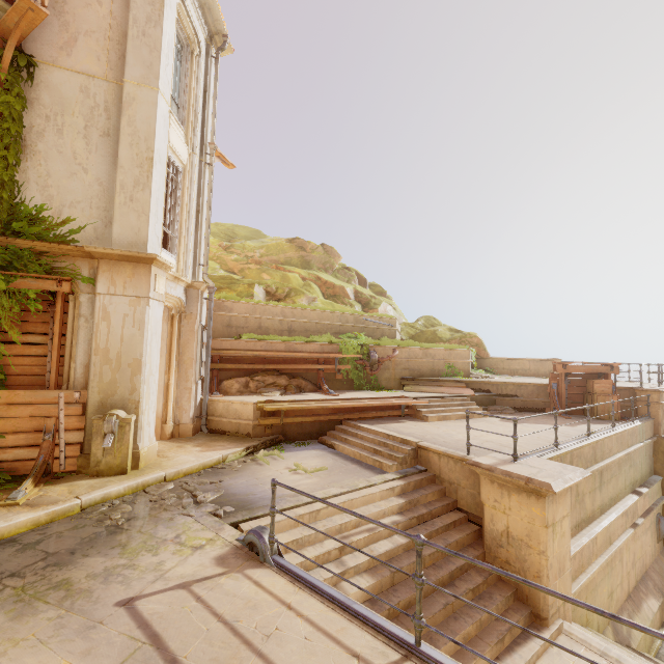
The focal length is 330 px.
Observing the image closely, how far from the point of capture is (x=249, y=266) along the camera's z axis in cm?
2386

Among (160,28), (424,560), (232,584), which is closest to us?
(232,584)

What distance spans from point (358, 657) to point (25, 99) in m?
10.7

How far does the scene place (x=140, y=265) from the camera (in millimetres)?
7137

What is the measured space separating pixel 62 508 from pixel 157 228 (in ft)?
18.8

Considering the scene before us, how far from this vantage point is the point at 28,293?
21.3 feet

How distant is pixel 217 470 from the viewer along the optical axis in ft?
24.8

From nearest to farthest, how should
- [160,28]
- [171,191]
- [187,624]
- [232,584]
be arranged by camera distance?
[187,624] → [232,584] → [160,28] → [171,191]

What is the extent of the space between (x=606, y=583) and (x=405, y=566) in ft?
23.2

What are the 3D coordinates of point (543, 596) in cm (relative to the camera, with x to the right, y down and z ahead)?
(357, 446, 561)

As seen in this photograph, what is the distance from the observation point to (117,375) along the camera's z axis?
6.89 m

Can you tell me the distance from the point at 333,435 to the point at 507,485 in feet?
16.7

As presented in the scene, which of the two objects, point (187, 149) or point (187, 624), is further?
point (187, 149)

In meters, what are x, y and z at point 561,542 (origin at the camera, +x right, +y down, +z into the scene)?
(4.14, 3.78, 5.98)

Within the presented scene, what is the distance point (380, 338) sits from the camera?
1677cm

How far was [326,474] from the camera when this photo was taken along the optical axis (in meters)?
7.53

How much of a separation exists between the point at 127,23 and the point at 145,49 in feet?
2.53

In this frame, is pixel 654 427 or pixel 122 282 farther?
pixel 654 427

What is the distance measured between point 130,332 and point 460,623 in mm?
7887

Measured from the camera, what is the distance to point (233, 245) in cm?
2545

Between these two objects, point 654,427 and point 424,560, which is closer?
point 424,560

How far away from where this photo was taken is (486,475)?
6.46m

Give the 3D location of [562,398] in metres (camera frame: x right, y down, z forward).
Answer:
(9.44, 2.74, 13.57)
